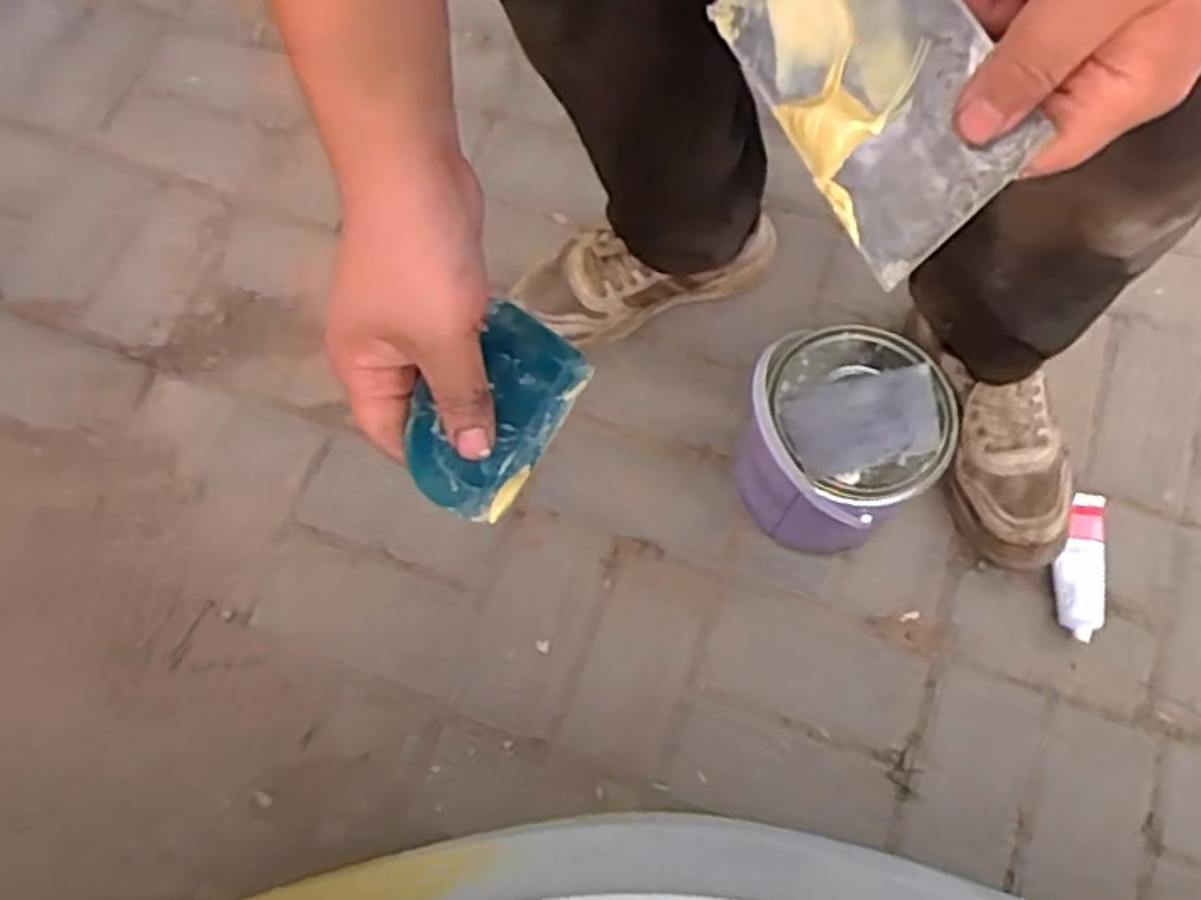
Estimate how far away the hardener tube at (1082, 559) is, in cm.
87.9
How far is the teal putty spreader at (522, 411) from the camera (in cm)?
42.9
